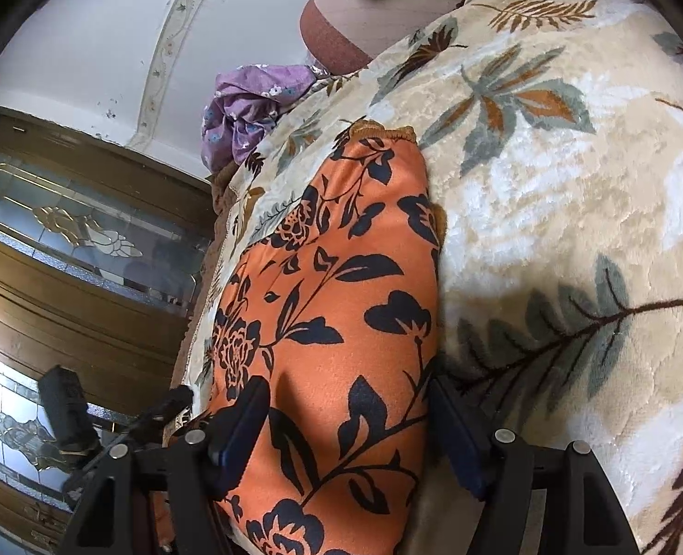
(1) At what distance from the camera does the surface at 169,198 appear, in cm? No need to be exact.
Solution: ~103 centimetres.
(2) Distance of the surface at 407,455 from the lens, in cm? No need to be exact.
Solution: ~9 centimetres.
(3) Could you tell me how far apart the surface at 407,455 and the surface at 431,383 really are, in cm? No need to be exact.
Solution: ~3 centimetres.
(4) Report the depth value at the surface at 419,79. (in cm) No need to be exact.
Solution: ~26 centimetres.
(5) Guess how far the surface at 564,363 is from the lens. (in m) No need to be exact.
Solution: ~0.09 metres.
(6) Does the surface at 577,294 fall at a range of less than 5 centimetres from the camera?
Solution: No.
